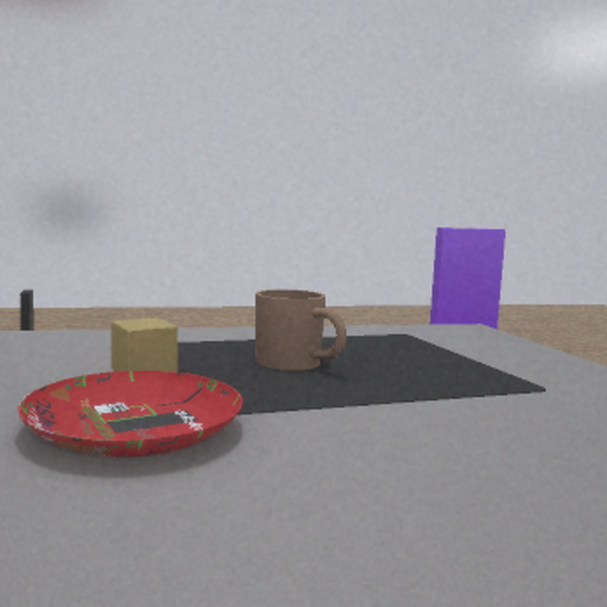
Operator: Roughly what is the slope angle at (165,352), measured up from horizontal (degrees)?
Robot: 90
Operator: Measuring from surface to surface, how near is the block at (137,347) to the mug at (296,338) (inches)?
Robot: 4
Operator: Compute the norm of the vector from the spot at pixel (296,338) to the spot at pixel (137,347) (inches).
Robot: 6
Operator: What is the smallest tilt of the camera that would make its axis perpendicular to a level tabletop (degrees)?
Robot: 81
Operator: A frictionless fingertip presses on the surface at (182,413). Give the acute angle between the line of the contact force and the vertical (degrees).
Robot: 0
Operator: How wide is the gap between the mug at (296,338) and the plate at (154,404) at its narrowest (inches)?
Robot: 5
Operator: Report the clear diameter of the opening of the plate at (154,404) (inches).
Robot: 6
